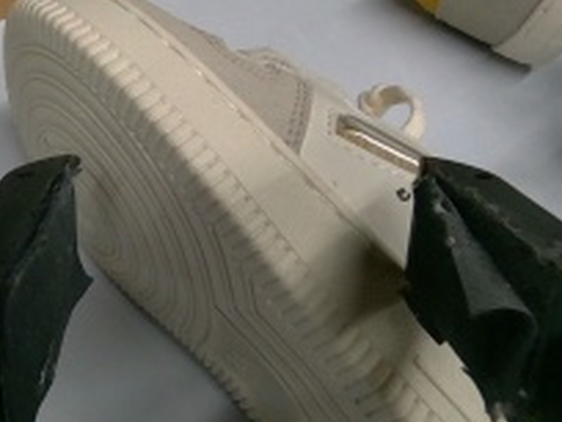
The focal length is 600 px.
Out of the point at (411, 337) and the point at (329, 100), which is closer in?
The closer one is the point at (411, 337).
depth of the point at (97, 274)
The camera is 16.3 cm from the point at (97, 274).
The point at (133, 1) closer than the point at (39, 175)?
Nope
Given the point at (351, 122) and the point at (139, 263), return the one closer to the camera.
The point at (351, 122), by the look of it.
Estimate the real-world distance between the point at (329, 100) and the point at (133, 1).
About 4.7 cm, straight-line.
